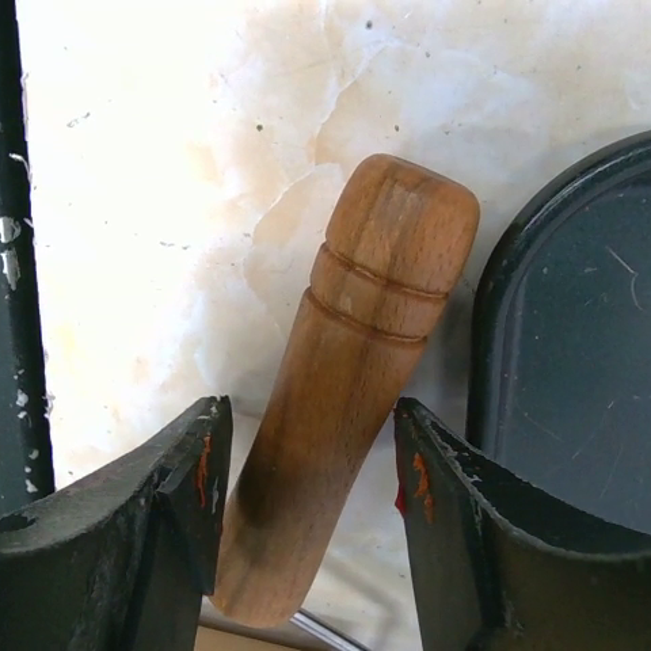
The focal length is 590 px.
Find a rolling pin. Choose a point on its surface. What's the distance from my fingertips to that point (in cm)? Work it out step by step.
Where the fingertips would meet: at (308, 410), depth ≈ 14.9 cm
Rolling pin: at (406, 216), depth ≈ 10.8 cm
Forward = object depth - fingertip depth = 10.8 - 14.9 = -4.1 cm
Right of the fingertips ≈ 1.9 cm
Down from the fingertips ≈ -4.1 cm
Distance = √(forward² + right² + down²) = √((-4.1)² + 1.9² + (-4.1)²) = 6.1 cm
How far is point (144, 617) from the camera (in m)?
0.081
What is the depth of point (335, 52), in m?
0.119
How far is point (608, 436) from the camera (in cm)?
16.0
